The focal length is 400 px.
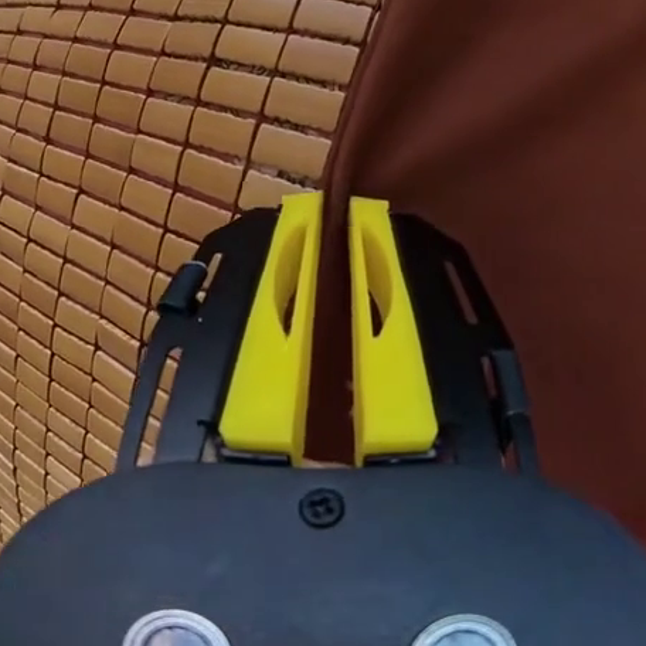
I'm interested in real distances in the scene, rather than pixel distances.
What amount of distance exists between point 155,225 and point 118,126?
0.063m

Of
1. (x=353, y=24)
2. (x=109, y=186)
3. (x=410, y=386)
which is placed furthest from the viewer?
(x=109, y=186)

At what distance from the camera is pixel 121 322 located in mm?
211

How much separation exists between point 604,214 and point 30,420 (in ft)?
1.226

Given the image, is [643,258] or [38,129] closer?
[643,258]

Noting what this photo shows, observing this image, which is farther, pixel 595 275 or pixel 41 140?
pixel 41 140

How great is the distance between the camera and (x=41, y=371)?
0.778 feet

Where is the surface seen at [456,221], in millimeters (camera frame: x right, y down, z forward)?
(60, -43, 168)

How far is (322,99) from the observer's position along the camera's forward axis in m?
0.161

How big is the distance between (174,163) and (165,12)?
0.298ft

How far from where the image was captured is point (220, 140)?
17.7cm

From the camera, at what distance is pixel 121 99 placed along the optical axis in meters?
0.183

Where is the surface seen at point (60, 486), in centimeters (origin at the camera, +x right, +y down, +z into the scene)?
(-18.9, 13.4, 25.8)

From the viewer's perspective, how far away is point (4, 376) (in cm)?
24.9

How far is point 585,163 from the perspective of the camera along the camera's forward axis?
14.9 centimetres

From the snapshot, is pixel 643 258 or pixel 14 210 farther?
pixel 14 210

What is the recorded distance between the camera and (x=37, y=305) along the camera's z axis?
226mm

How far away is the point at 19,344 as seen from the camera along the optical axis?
23.8 centimetres

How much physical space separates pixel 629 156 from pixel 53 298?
0.330 metres

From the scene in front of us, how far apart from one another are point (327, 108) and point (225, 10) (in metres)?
0.081

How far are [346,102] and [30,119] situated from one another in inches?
8.44

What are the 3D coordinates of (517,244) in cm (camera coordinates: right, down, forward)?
(8.8, -3.1, 16.5)

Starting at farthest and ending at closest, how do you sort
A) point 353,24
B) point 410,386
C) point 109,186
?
point 109,186, point 353,24, point 410,386
